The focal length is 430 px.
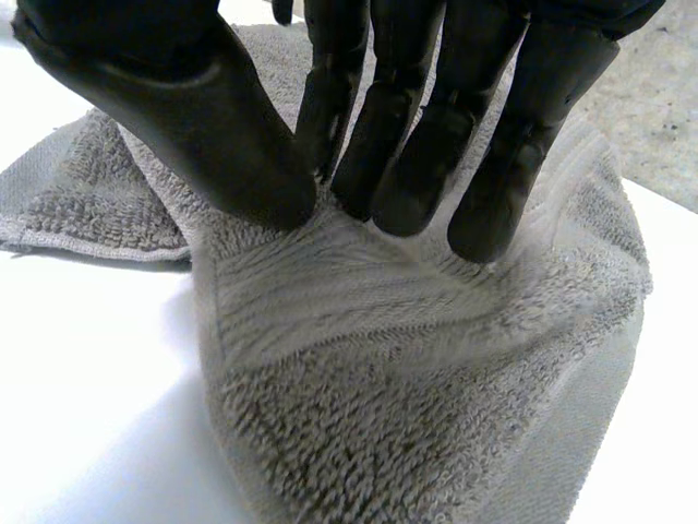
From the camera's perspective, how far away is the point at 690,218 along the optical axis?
0.521 meters

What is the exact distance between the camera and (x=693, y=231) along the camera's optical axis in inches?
19.34

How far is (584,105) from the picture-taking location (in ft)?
1.923

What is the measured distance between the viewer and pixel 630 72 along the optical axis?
0.546m

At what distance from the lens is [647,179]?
565 millimetres

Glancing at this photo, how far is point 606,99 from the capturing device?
57.0 centimetres

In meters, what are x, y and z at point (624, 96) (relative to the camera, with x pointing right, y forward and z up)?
(0.366, 0.557, 0.212)

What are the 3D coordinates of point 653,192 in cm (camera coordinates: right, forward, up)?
(40.8, 56.3, 8.7)

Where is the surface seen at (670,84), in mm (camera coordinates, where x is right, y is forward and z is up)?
(402, 526, 215)

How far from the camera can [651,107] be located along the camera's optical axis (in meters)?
0.543

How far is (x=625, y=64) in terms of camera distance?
548mm

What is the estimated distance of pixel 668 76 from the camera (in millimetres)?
525
